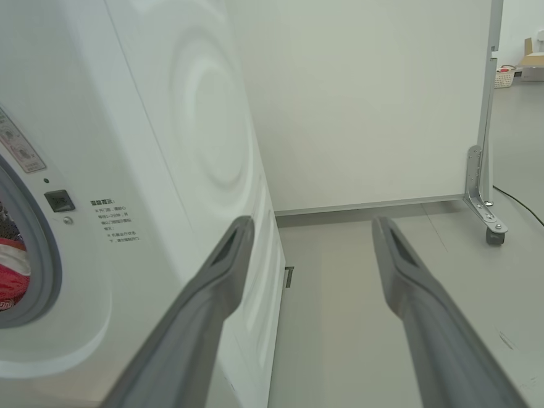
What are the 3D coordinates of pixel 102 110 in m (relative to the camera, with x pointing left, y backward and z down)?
(0.130, -0.249, -0.072)

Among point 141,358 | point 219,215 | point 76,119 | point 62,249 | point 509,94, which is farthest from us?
point 509,94

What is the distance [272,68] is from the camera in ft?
2.754

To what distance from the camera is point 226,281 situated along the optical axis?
0.084m

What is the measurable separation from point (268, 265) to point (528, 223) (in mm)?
826

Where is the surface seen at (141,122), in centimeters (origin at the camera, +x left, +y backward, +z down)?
(11.7, -29.0, -7.4)

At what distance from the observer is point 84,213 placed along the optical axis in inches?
12.36

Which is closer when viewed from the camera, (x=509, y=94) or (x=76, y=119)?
(x=76, y=119)

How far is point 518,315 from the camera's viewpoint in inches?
23.54

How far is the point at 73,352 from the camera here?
0.421m

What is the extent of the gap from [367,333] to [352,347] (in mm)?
50

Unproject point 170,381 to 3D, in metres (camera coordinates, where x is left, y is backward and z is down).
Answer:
(0.019, -0.056, 0.033)

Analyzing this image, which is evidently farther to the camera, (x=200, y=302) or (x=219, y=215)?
(x=219, y=215)

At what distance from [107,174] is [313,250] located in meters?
0.758

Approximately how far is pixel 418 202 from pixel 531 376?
0.586 meters

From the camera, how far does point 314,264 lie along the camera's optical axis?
896 millimetres

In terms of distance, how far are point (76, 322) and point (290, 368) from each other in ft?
1.346

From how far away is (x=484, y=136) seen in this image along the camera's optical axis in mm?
837

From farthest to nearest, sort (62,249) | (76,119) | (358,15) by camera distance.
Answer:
(358,15), (62,249), (76,119)

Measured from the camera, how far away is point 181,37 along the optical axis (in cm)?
39.2

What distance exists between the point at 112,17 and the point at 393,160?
813 mm

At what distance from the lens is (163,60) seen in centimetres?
34.1
